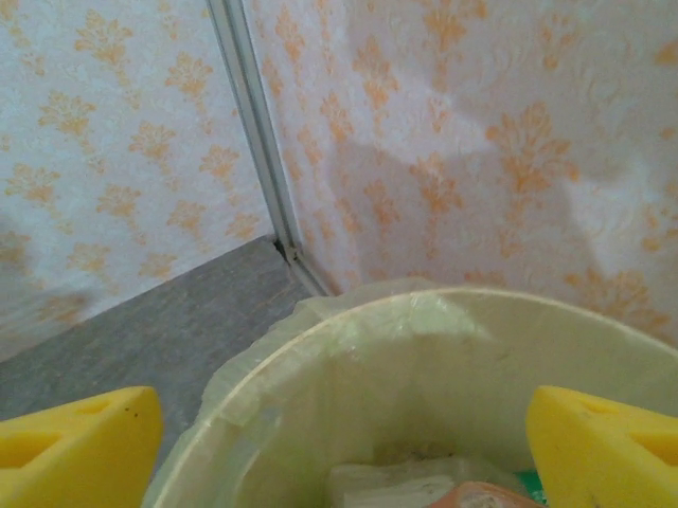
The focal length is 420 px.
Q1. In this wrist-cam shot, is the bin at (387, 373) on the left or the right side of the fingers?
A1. right

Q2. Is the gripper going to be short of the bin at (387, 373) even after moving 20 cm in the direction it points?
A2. no

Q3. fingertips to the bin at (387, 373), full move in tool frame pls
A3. 2.5 cm to the right, then 9.8 cm down, then 11.8 cm forward

